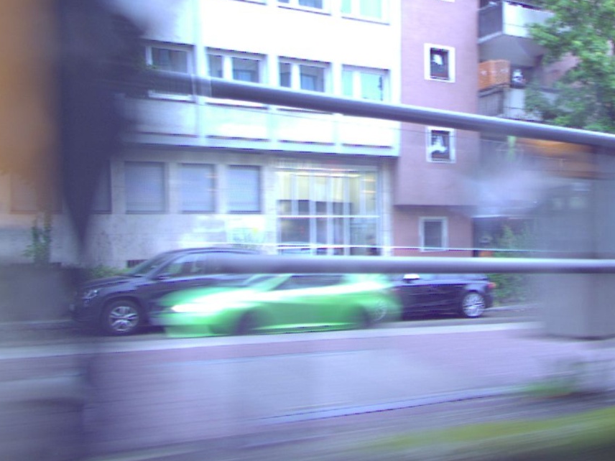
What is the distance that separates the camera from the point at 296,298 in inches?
475

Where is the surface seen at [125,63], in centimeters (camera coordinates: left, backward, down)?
(46, -187, -41)

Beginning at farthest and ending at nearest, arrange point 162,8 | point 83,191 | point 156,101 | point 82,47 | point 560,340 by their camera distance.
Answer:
point 560,340 > point 162,8 > point 156,101 > point 82,47 > point 83,191

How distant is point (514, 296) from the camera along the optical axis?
8.55ft

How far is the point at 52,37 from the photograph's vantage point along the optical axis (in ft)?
4.93

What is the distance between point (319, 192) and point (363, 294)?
1095 centimetres

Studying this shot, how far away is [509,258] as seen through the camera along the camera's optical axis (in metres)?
2.24

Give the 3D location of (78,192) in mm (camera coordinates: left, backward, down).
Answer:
(471, -1514, -74)

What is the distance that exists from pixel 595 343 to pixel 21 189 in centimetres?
191

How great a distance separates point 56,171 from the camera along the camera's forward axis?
5.39ft

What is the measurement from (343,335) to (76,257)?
2.52 metres

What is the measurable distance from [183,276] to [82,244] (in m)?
0.27

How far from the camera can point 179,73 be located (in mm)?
1713

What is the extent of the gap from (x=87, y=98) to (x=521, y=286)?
1.58m

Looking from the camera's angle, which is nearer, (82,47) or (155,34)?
(82,47)

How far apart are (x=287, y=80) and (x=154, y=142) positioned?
1.26 feet

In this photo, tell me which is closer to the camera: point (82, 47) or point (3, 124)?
point (82, 47)

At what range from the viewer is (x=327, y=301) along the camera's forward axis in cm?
1229

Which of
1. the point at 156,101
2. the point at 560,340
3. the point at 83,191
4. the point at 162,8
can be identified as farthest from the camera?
the point at 560,340

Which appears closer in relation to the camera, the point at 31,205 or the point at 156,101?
the point at 31,205

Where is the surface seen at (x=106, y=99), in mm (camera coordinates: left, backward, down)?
(467, -1713, -294)

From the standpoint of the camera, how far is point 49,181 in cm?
162

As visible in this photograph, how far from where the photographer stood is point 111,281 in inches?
65.7
